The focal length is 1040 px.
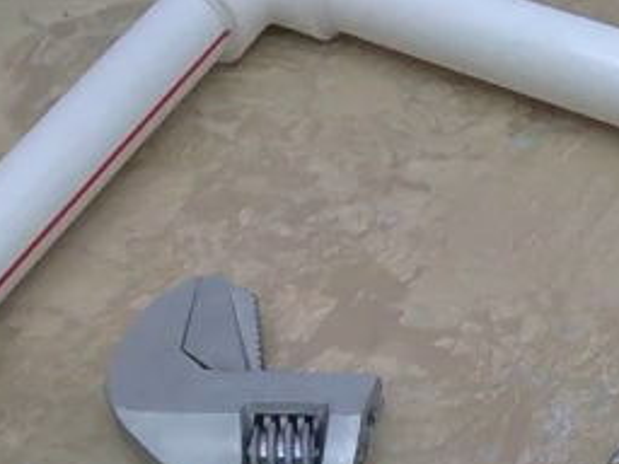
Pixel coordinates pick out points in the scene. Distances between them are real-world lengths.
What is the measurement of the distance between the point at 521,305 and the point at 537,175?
4.6 centimetres

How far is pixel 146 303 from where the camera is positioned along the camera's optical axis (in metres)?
0.29

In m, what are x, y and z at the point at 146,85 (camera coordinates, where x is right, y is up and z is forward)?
(-0.047, 0.041, 0.310)

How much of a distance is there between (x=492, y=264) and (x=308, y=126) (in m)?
0.08

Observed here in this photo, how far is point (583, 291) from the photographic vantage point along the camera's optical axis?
0.27 metres

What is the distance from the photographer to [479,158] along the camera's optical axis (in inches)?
12.05

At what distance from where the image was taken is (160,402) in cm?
24.8

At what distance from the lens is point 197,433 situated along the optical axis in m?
0.24

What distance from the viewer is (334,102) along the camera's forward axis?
0.33 metres

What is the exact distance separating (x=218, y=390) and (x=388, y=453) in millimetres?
43

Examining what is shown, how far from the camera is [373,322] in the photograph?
0.27 m

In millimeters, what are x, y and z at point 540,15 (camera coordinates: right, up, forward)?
(66, 61, 305)

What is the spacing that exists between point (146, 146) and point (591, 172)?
0.437 feet

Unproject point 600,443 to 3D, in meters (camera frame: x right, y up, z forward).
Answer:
(0.070, -0.050, 0.241)

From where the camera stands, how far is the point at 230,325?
262mm

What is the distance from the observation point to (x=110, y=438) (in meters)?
0.26

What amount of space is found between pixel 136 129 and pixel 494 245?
0.353 feet

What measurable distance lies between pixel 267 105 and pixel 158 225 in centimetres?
5.5
